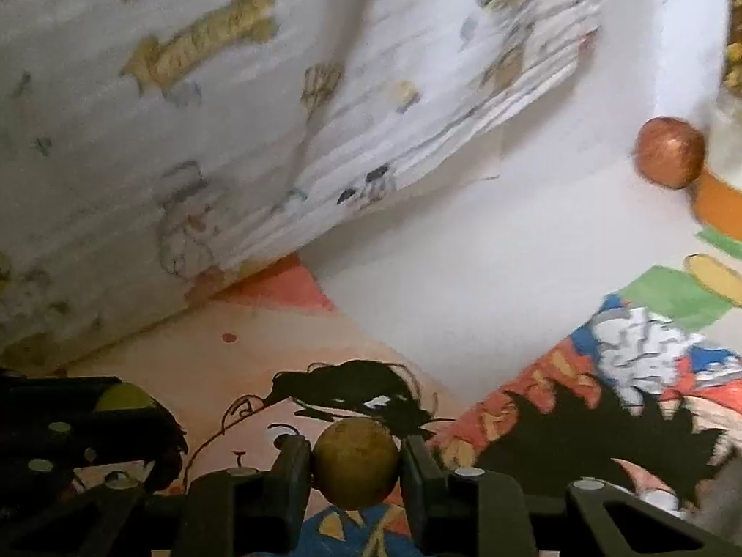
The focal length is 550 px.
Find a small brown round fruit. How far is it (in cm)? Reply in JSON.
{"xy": [357, 462], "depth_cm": 12.5}
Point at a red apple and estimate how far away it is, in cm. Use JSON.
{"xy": [669, 152], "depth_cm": 38.7}
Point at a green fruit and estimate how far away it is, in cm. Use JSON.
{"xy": [126, 398], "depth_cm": 20.3}
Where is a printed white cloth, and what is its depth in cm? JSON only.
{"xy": [166, 70], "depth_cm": 20.1}
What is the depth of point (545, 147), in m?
0.394
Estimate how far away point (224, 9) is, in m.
0.198
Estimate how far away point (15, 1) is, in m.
0.151
